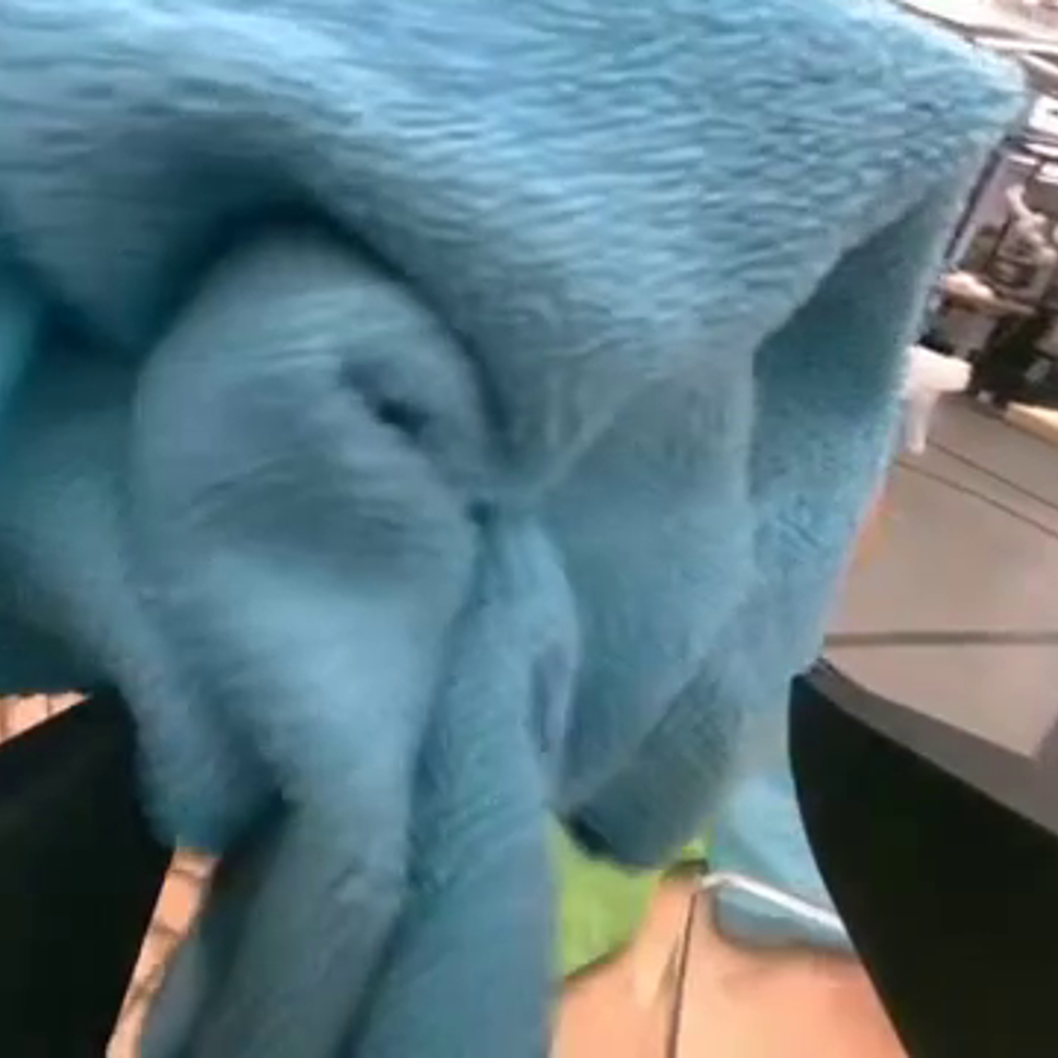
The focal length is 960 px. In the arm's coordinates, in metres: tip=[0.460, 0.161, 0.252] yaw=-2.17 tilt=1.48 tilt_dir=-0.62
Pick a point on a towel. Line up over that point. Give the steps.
Towel: at (339, 442)
Spot straight below the gripper: (499, 695)
Offset right in the image ≈ -0.023 m
Offset up in the image ≈ -0.013 m (measured parallel to the ground, though from here the point appears above the landing spot)
Image right, in the arm's axes = (cos(yaw), sin(yaw)) = (cos(-2.17), sin(-2.17)) = (-0.564, -0.826)
Image up, in the arm's axes = (-sin(yaw), cos(yaw)) = (0.826, -0.564)
Move = offset right × image right + offset up × image up = -0.023 × (-0.564, -0.826) + (-0.013) × (0.826, -0.564) = (0.002, 0.026) m
Goal = tip + move = (0.460, 0.161) + (0.002, 0.026) = (0.462, 0.187) m
Distance to move = √(0.002² + 0.026²) = 0.026 m
Already lined up (within 0.02 m)? 0.026 ≥ 0.02, so no
